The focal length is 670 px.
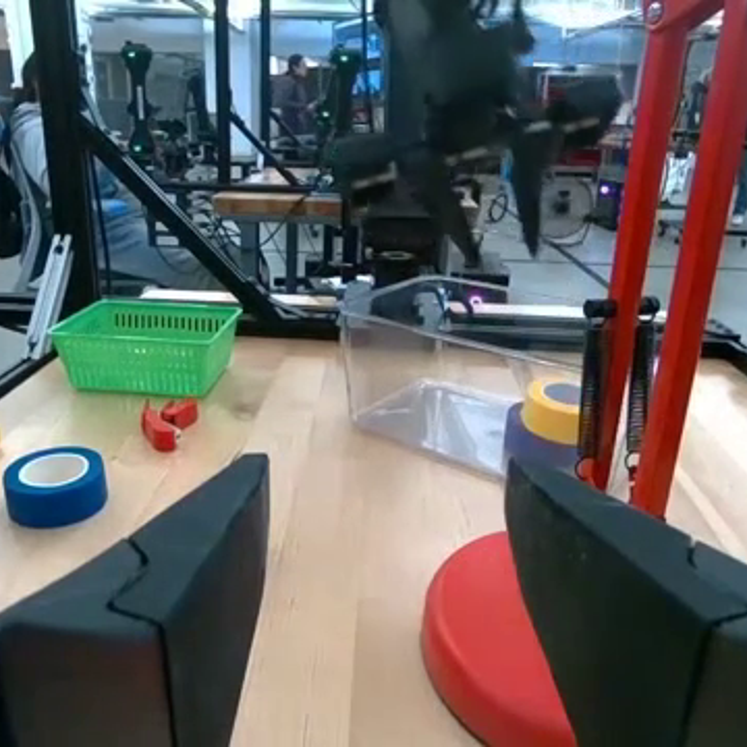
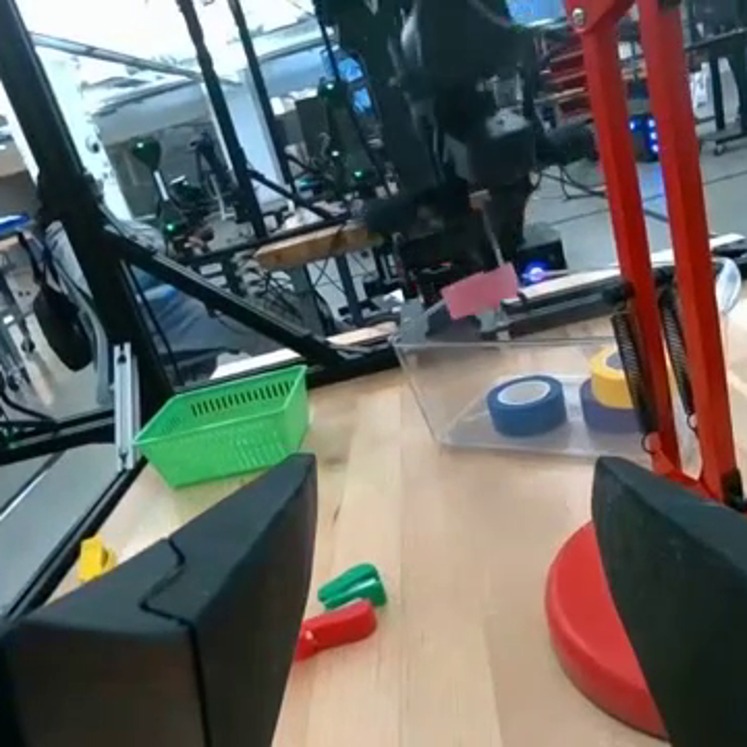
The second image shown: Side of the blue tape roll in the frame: right.
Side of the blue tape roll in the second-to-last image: left.
